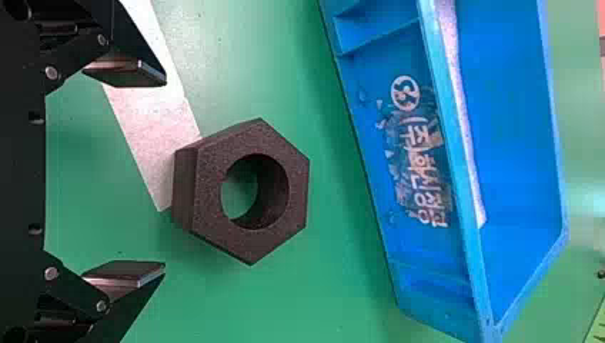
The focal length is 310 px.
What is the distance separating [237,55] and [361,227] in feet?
0.675

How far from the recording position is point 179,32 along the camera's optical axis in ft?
0.726

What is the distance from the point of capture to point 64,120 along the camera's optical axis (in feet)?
0.606

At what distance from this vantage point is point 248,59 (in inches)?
9.86

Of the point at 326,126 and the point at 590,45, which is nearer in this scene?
the point at 326,126

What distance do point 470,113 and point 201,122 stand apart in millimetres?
363

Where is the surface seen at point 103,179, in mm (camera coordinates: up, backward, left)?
(-3, -196, 129)

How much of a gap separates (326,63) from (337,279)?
0.693ft

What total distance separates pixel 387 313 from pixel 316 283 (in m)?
0.116

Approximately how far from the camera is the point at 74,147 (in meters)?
0.187

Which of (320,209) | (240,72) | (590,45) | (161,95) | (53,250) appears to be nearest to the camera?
(53,250)

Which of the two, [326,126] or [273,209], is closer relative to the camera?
[273,209]

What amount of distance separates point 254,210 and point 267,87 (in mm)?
103

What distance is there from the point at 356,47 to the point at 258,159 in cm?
12.9

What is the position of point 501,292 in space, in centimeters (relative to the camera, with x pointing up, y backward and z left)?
(-12.6, -32.5, -21.1)

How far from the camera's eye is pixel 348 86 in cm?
29.5

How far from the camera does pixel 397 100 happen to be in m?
0.276

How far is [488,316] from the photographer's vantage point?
27.5 centimetres

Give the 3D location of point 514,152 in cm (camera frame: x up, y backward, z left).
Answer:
(2.9, -39.8, -27.4)

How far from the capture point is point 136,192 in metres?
0.207

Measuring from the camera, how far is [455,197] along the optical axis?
24.5cm

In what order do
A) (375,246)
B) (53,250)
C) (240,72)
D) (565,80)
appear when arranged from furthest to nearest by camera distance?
(565,80) > (375,246) > (240,72) > (53,250)

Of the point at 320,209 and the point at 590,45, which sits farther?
the point at 590,45
